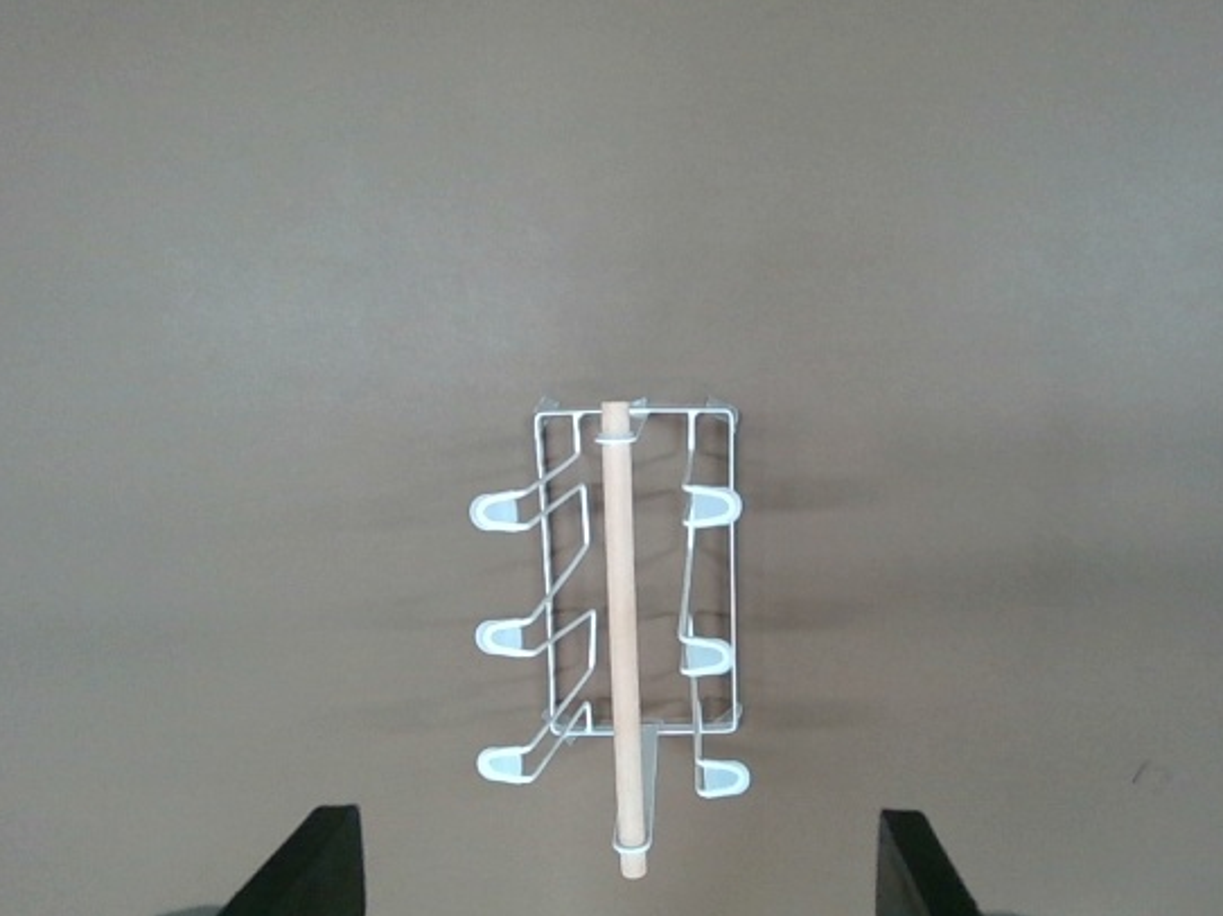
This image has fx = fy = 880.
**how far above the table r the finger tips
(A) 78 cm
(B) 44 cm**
B

